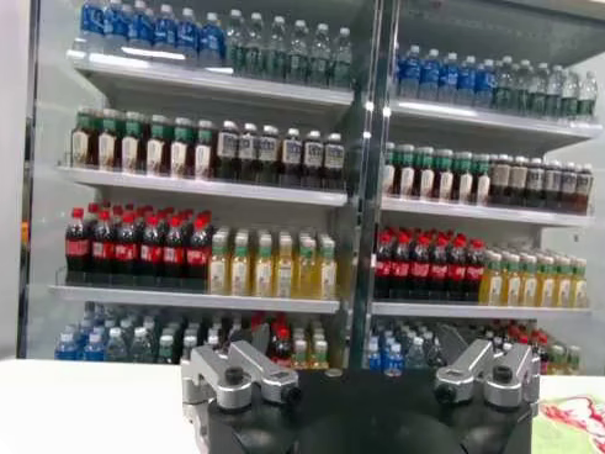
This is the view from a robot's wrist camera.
Q: What distance is the surface at <202, 334> from the camera at? [m] Answer in a sentence.
A: It's 1.40 m away.
Q: So which is further, the surface at <17, 253> or the surface at <129, 41>? Answer in a sentence.
A: The surface at <17, 253> is deeper.
Q: How far is the surface at <556, 58> from me, looking through this camera? [m] Answer in a sentence.
A: It's about 1.59 m away.
Q: How far is it from the surface at <365, 323> over to the surface at <17, 253>? [m] Tell me briefly.
A: Just about 1.56 m.
